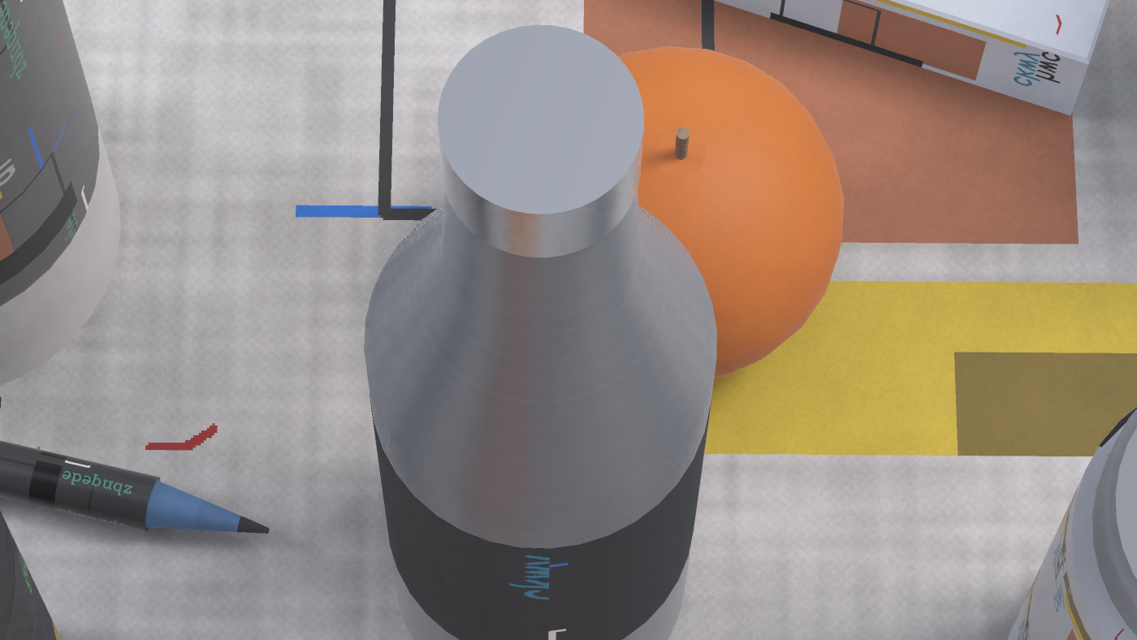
<question>Find out if the bottle @ 540,363 is farther than 100 centimetres from the camera</question>
<answer>no</answer>
<question>how far away is pixel 669,223 from the camera in this shot
Report lengths in centimetres.</question>
<answer>69.1</answer>
<question>Say the depth of pixel 702,204. Report lengths in centimetres.</question>
<answer>69.1</answer>
